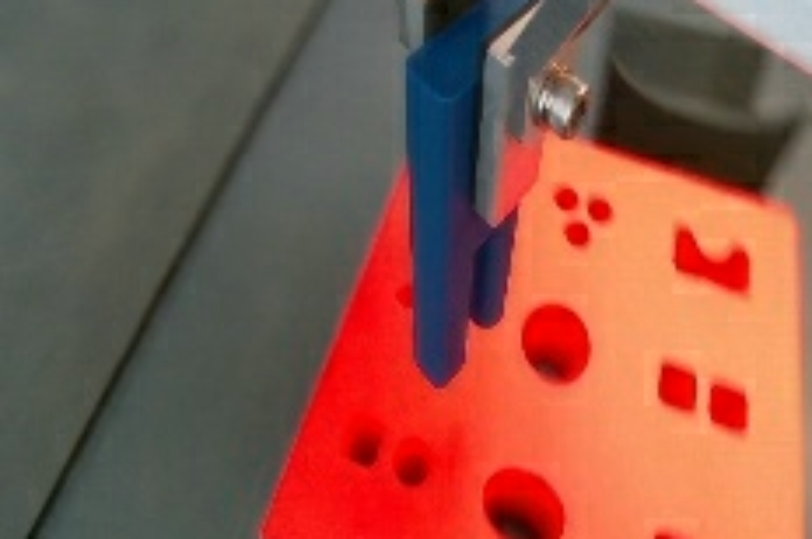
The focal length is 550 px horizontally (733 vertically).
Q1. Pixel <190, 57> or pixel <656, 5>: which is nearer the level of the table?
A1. Of pixel <190, 57> and pixel <656, 5>, pixel <656, 5> is lower.

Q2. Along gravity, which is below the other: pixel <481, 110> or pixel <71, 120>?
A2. Of pixel <481, 110> and pixel <71, 120>, pixel <71, 120> is lower.

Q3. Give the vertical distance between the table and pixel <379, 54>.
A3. Measured up from the table, pixel <379, 54> is at 0 millimeters.

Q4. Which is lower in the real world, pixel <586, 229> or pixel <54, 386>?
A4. Of pixel <586, 229> and pixel <54, 386>, pixel <54, 386> is lower.

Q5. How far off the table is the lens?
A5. The camera is 298 millimeters above the table.

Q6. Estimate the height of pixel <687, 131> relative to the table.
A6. Measured up from the table, pixel <687, 131> is at 47 millimeters.

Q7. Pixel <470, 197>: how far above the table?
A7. Relative to the table, the height of pixel <470, 197> is 195 millimeters.

